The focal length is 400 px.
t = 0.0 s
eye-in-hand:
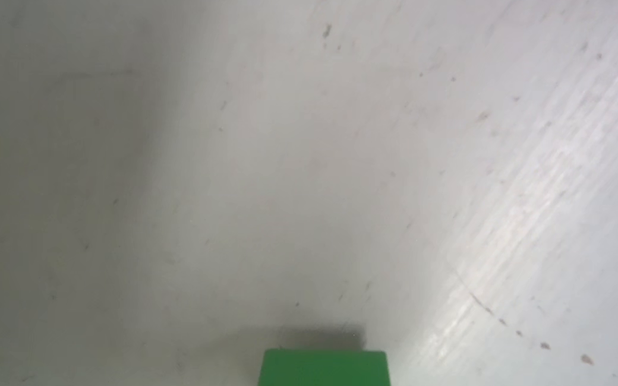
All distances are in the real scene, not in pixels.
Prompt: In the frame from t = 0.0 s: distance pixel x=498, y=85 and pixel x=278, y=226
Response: approx 2.4 inches

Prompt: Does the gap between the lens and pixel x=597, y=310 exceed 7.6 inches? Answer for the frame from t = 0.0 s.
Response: no

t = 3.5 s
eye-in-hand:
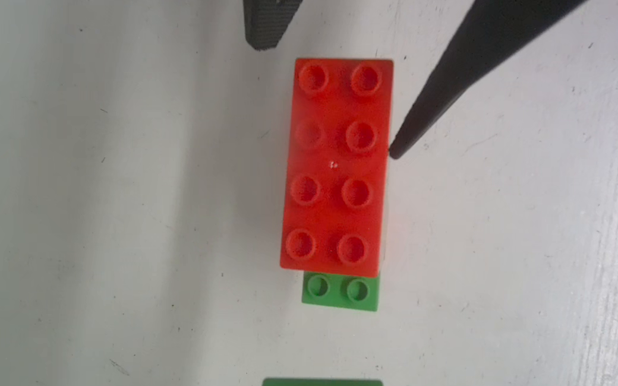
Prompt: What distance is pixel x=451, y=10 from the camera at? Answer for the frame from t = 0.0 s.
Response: It's roughly 3.6 inches from the lens.

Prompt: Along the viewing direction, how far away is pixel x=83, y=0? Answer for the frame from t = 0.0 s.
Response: The depth is 4.0 inches.

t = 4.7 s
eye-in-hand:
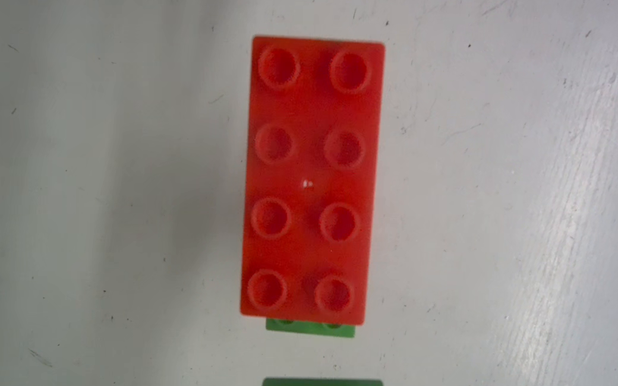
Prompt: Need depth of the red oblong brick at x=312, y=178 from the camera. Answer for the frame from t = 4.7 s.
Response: Roughly 3.7 inches from the viewpoint.

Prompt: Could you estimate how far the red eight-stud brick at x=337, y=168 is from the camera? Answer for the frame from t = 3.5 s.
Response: Approximately 4.7 inches.

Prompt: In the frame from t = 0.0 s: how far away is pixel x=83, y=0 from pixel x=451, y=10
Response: Roughly 3.3 inches in a straight line.

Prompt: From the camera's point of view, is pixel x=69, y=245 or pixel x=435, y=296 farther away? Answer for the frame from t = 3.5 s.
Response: That would be pixel x=69, y=245.

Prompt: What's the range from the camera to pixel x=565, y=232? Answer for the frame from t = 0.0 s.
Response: Maybe 3.8 inches.

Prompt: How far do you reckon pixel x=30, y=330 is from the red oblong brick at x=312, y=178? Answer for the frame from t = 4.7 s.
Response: Just about 9.7 inches.

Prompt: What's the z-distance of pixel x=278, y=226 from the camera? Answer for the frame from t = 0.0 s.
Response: Around 4.2 inches.

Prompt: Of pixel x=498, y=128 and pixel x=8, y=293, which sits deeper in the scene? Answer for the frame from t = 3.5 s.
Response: Pixel x=8, y=293 is farther.

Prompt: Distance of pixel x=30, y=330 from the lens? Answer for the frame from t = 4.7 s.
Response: Pixel x=30, y=330 sits about 9.8 inches away.

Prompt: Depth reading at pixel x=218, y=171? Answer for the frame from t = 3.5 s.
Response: Roughly 11.1 inches from the viewpoint.

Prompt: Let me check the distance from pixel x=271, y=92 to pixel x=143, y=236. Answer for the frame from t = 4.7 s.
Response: Straight line: 7.0 inches.

